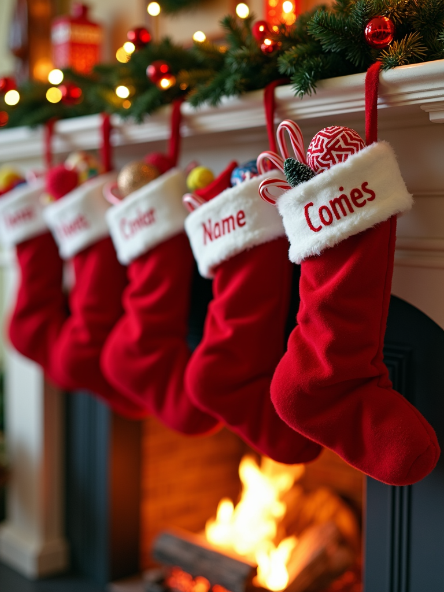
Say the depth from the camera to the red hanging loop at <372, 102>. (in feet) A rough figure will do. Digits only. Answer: 4
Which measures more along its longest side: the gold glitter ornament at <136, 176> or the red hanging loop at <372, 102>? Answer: red hanging loop
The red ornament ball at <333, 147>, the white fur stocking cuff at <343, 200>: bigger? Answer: white fur stocking cuff
